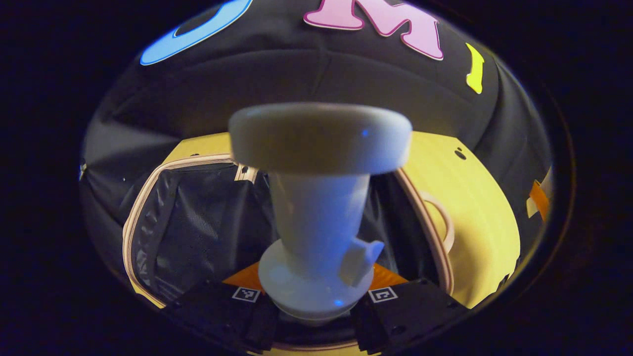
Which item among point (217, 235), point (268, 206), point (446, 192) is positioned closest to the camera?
point (217, 235)

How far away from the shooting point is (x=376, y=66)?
24.4 cm

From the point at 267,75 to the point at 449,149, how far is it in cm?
66.3

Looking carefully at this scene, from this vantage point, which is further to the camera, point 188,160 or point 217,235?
point 188,160

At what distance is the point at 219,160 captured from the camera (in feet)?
0.799

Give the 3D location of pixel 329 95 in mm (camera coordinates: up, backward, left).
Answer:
(229, -324, -31)

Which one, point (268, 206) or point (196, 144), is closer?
point (268, 206)

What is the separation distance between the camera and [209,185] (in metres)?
0.217

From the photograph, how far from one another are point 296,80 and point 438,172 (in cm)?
45.9

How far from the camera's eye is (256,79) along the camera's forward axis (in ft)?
0.855

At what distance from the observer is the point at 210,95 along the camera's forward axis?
0.266 meters

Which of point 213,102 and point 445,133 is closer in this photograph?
point 213,102

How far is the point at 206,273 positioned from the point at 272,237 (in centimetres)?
10.9

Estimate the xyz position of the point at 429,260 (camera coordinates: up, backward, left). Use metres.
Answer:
(-0.101, -0.119, -0.127)

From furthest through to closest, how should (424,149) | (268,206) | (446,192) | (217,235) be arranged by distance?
(424,149)
(446,192)
(268,206)
(217,235)

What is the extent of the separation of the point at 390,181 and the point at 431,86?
14.51 inches

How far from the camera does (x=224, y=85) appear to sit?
0.830ft

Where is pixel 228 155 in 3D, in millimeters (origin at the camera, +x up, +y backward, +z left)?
(48, -245, 153)

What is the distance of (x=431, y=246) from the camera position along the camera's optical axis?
0.125 m

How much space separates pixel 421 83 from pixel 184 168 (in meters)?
0.608

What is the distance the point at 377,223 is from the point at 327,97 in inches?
12.82

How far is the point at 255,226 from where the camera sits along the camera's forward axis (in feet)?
0.585

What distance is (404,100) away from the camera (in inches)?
13.05
